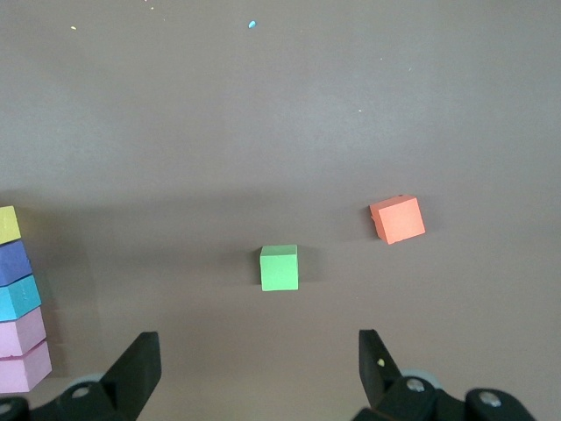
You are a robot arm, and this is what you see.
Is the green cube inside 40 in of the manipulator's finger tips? Yes
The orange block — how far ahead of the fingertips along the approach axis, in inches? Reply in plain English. Approx. 14.4 in.
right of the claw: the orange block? Yes
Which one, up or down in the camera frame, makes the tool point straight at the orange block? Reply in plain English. Nudge it up.
